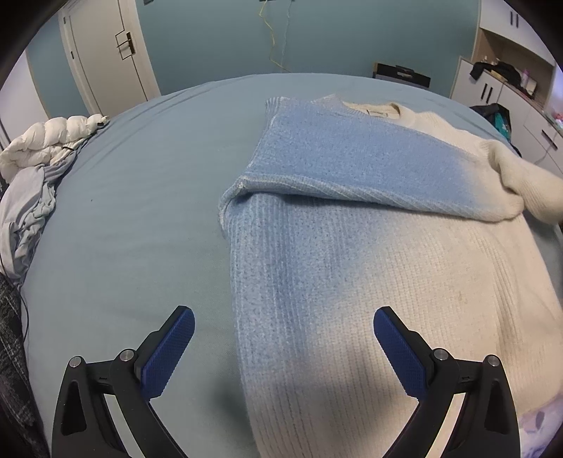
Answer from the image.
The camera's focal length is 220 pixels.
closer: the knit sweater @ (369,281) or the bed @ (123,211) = The knit sweater
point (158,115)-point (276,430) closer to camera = Point (276,430)
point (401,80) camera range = 1035 mm
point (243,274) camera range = 187 mm
